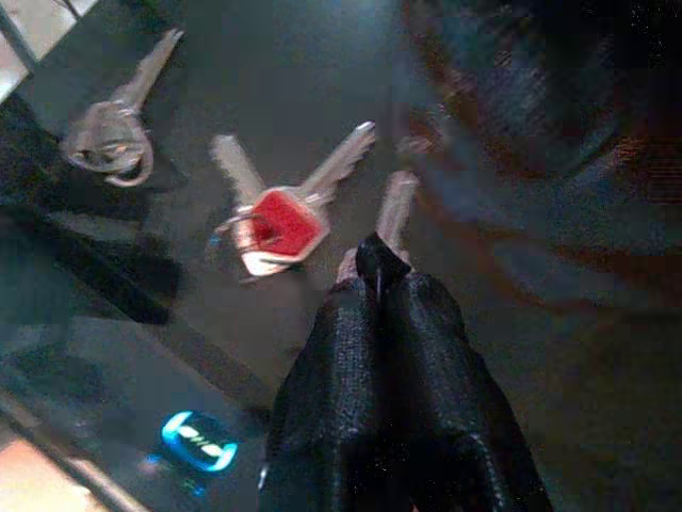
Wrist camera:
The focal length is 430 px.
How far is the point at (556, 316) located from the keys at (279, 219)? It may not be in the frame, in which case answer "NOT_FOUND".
0.08 metres.
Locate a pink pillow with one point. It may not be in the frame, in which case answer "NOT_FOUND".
NOT_FOUND
